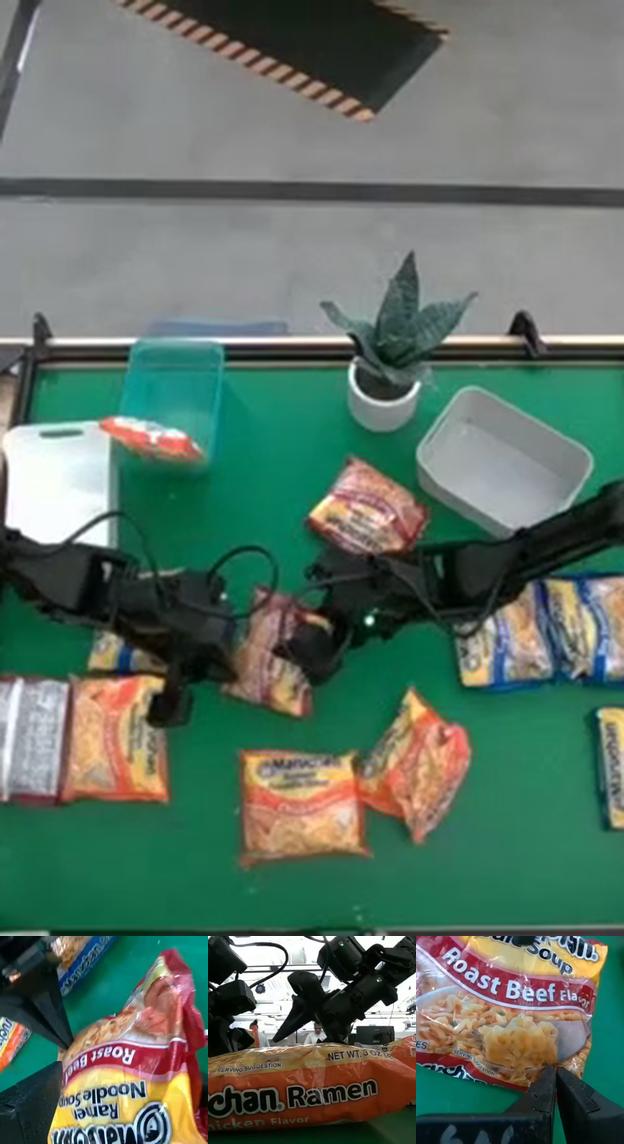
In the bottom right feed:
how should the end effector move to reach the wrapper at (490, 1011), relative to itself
3.4 cm left, 3.8 cm up and 0.4 cm back.
